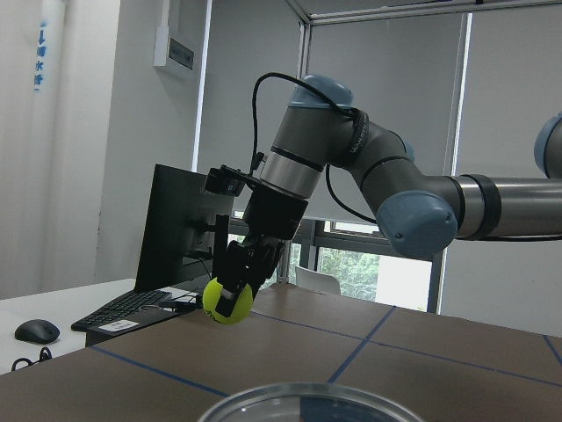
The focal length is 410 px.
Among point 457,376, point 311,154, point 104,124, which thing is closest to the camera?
point 311,154

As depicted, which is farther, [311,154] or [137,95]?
[137,95]

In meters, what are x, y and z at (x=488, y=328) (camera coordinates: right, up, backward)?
(0.562, -0.313, -1.102)

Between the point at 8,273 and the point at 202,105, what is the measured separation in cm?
161.9

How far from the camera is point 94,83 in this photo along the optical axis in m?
2.25

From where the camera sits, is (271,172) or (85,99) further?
(85,99)

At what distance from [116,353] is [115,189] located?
1776mm

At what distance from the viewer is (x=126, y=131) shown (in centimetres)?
233.0

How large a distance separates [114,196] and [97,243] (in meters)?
0.28

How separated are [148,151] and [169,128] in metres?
0.24

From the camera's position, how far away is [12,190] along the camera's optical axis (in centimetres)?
233.8

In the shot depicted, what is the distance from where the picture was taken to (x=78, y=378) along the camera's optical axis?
0.59 meters

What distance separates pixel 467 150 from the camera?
2.30 m

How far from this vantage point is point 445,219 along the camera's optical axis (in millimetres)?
433

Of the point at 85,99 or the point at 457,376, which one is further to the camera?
the point at 85,99

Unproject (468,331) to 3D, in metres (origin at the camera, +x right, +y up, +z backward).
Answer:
(0.484, -0.308, -1.052)

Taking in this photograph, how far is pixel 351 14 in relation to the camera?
1.33 m

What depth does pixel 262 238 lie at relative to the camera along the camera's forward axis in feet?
1.70

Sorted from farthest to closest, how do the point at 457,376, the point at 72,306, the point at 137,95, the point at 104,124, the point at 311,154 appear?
the point at 137,95 → the point at 104,124 → the point at 72,306 → the point at 457,376 → the point at 311,154

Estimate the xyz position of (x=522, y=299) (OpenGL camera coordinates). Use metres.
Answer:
(1.307, -0.468, -2.198)

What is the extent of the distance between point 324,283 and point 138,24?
1803mm

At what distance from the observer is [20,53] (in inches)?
91.54

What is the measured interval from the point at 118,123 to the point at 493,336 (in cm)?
207.4
